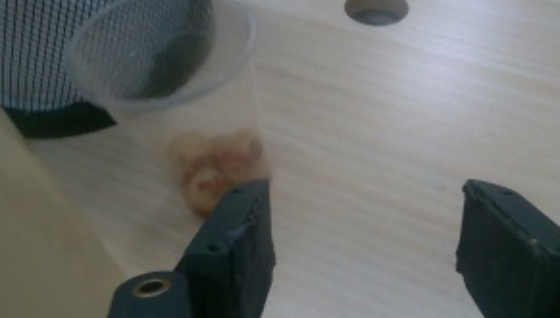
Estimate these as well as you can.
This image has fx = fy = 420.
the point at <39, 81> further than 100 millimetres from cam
yes
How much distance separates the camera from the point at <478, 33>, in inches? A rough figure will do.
11 inches
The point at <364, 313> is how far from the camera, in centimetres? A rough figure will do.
18 centimetres
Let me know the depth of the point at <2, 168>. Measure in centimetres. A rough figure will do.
11 centimetres
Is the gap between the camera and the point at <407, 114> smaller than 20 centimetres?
no
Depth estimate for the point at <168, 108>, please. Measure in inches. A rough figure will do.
6 inches
